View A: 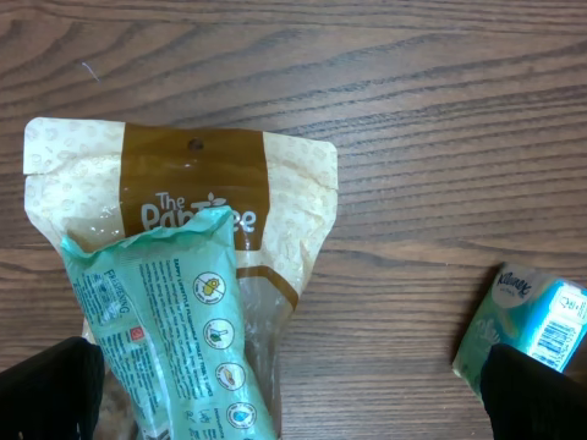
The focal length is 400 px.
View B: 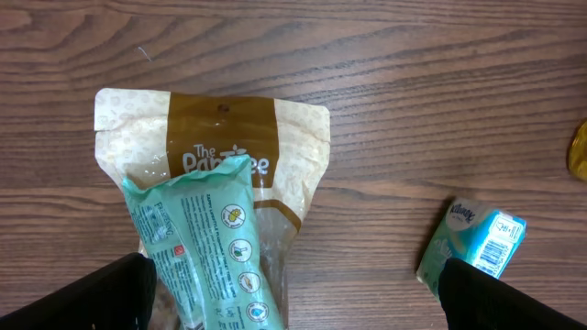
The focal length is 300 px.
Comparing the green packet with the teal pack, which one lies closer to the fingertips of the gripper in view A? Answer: the green packet
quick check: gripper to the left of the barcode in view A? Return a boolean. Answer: true
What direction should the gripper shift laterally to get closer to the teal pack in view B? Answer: right
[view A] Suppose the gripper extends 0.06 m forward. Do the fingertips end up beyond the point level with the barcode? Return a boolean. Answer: false
